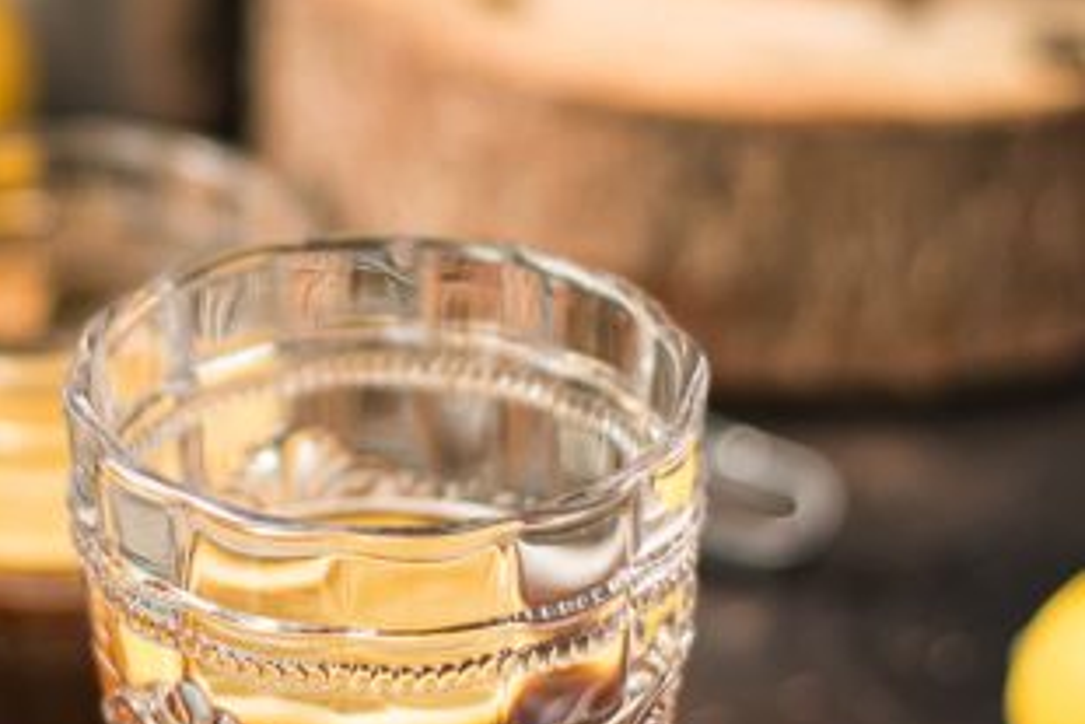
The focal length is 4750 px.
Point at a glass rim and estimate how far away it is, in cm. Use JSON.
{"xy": [400, 243], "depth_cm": 62.5}
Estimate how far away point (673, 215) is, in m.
0.820
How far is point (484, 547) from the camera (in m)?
0.568
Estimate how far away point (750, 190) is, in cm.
81.5
